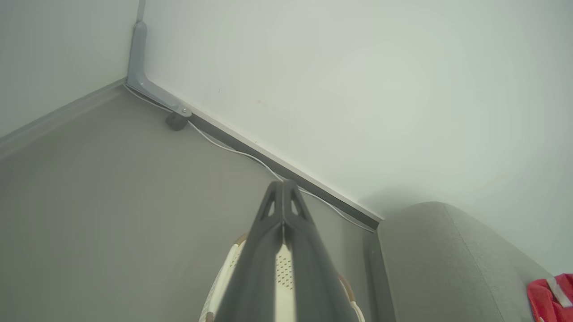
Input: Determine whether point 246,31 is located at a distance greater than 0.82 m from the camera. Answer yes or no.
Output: No.
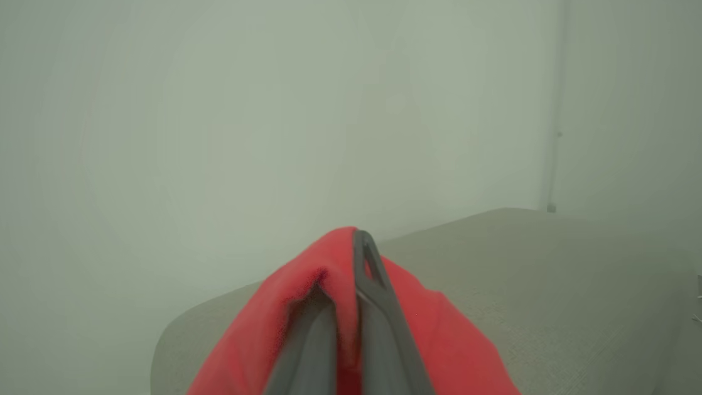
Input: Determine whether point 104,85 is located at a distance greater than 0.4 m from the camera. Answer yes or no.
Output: Yes.
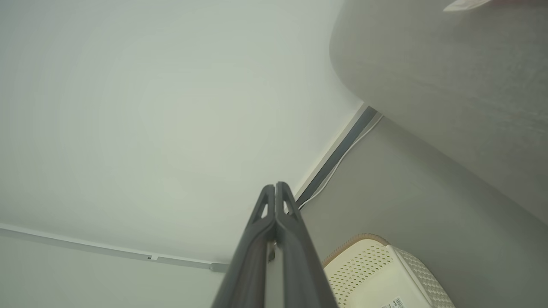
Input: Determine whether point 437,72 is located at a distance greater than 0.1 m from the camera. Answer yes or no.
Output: Yes.
